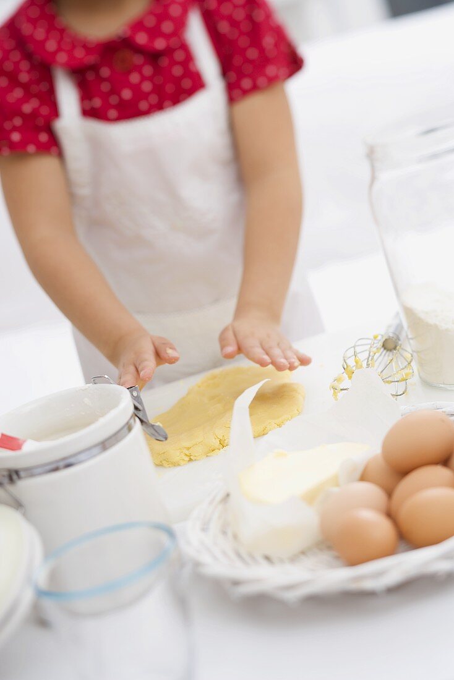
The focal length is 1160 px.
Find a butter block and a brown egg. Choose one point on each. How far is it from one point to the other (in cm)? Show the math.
Butter block: at (297, 473), depth ≈ 89.5 cm
Brown egg: at (351, 502), depth ≈ 84.3 cm
Offset in the image plane ≈ 3.9 cm
Depth offset = 89.5 − 84.3 = 5.2 cm
Distance = √(offset in the image plane² + depth offset²) = √(3.9² + 5.2²) = 6.5 cm
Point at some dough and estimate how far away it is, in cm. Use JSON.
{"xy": [216, 412], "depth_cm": 118.8}
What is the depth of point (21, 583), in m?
0.796
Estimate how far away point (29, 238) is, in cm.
144.3
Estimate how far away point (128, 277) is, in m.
1.610
